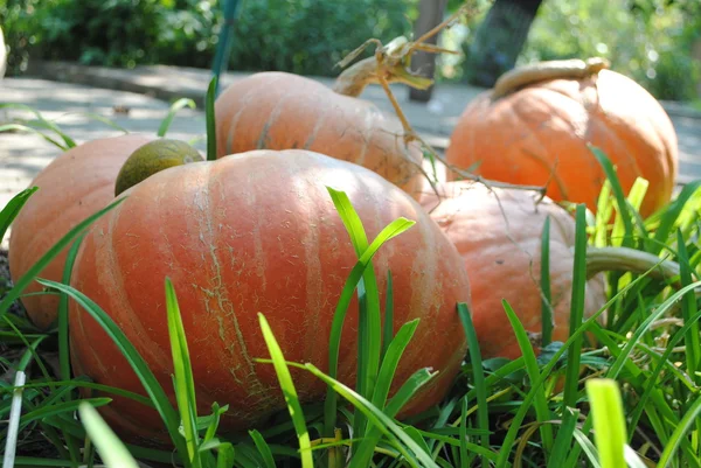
What's the length of the vector from the grass blade at [345, 304] to the pumpkin stem at [547, 74]?
(A) 0.273 m (B) 0.479 m (C) 1.467 m (D) 0.838 m

D

The point at [370, 123] vs the grass blade at [345, 304]: is the first one nearer the camera?
(A) Yes (B) No

B

How far into the scene is the point at [498, 400], counting from the camera?
(A) 1.628 m (B) 1.021 m

B

camera to the pumpkin stem at [547, 74] longer than camera to the point at [302, 309]?
(A) No (B) Yes

B

Is the point at [198, 319] nearer than 0.4 m to the camera or not?
(A) No (B) Yes

A

At what distance from the camera does the pumpkin at [251, 272] appear?
(A) 0.572 m (B) 0.887 m

B

